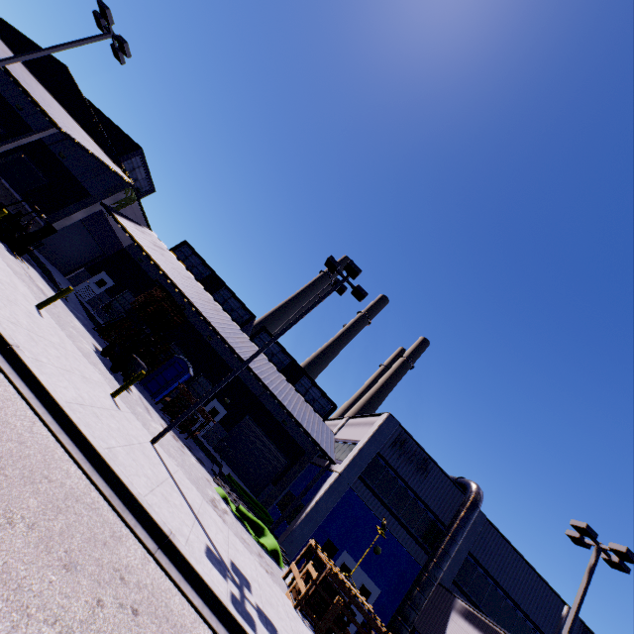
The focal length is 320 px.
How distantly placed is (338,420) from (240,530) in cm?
1893

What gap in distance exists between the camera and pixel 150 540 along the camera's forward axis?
5859 mm

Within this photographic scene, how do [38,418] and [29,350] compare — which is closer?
[38,418]

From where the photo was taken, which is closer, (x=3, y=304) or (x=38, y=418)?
(x=38, y=418)

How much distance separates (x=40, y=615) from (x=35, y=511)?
1394mm

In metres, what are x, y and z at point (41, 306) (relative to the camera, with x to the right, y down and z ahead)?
(-9.44, -0.36, 10.85)

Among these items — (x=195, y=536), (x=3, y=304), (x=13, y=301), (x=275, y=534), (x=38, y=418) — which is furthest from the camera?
(x=275, y=534)

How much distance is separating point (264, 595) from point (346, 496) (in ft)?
36.5

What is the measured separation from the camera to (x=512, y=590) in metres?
19.4

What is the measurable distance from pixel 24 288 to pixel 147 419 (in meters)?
6.67

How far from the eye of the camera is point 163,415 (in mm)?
18672

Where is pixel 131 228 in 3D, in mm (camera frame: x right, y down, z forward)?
(-13632, -6507, 23266)

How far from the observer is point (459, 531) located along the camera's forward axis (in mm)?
18578

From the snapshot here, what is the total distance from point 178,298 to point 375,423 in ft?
62.9

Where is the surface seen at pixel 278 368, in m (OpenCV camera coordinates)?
(-3.71, 4.96, 30.81)

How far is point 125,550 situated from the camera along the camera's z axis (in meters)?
5.08

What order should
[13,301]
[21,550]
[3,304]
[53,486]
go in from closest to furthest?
[21,550] → [53,486] → [3,304] → [13,301]

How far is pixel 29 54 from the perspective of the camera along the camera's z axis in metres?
14.0

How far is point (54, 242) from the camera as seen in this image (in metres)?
22.5

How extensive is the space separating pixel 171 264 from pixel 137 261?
5001 millimetres

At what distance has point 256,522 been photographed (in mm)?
14672

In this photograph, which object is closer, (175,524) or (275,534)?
(175,524)

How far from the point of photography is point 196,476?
1350 centimetres
